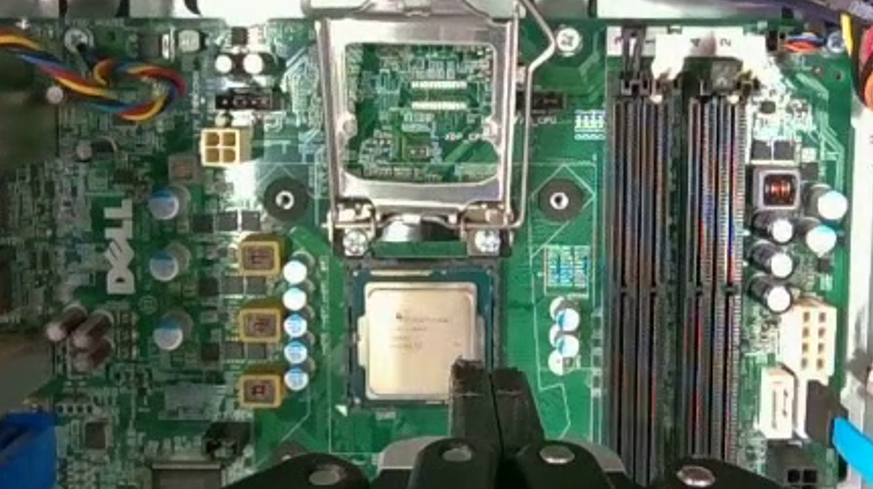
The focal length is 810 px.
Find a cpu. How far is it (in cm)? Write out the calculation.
Position in the image: (419, 343)
Endpoints: (360, 341), (480, 341)
Size in the image = 480 - 360 = 120 px
Actual size ≈ 3.3 cm
Distance = focal length · actual size / size in the image = 810 · 3.3 / 120 = 22.3 cm
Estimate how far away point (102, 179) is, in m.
0.222
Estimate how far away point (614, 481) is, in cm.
11.1
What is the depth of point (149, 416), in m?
0.227
